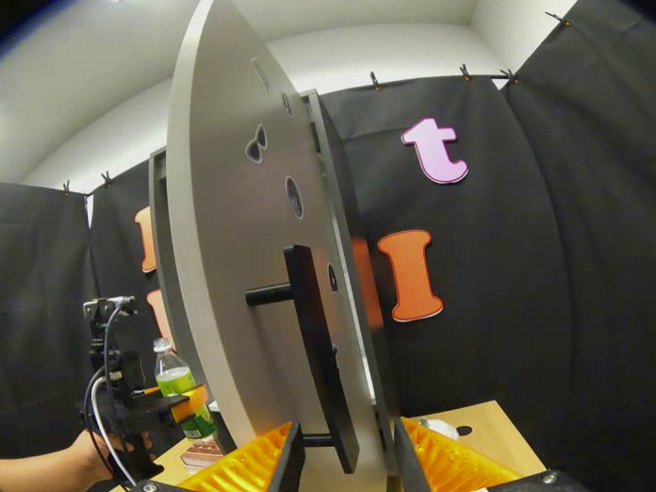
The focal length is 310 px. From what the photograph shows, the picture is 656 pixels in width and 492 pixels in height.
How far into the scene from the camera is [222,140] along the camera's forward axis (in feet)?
0.475

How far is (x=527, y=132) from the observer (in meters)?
0.696

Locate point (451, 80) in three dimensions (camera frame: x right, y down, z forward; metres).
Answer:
(0.355, -0.581, 0.734)

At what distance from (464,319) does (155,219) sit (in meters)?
0.702

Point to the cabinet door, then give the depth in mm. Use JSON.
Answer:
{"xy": [242, 282], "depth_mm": 134}

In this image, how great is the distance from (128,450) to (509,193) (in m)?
0.932

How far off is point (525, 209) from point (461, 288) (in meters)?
0.300

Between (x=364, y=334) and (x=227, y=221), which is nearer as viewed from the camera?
(x=227, y=221)

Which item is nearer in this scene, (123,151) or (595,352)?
(595,352)

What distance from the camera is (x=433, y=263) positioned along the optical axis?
2.221 ft

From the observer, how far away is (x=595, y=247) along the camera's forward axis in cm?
54.0

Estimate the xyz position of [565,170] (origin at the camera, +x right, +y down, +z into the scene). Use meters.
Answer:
(0.616, -0.258, 0.603)

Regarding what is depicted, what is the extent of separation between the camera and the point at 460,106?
720 mm

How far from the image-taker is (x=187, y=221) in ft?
0.361

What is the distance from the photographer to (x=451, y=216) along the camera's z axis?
0.686 m

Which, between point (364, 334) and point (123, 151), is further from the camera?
point (123, 151)

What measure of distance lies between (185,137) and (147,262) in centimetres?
96.0

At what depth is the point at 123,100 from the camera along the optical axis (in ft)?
4.861
